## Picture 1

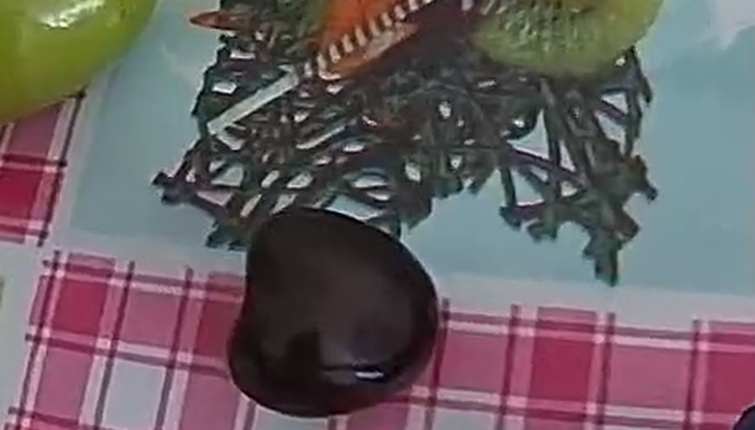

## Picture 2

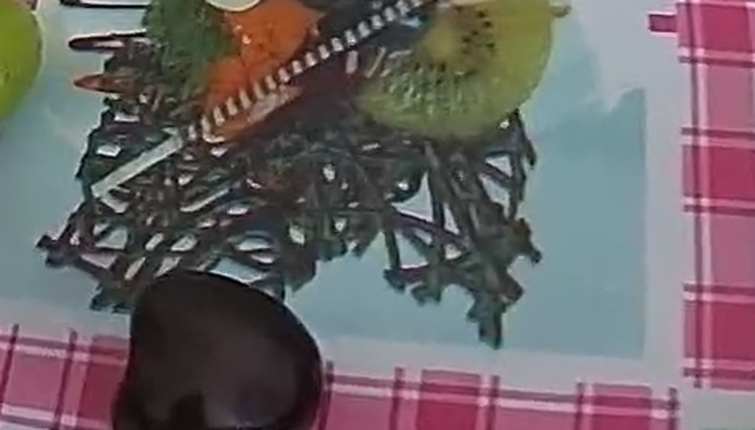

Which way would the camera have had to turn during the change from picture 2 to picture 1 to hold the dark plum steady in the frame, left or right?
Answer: right
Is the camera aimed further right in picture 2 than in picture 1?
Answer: yes
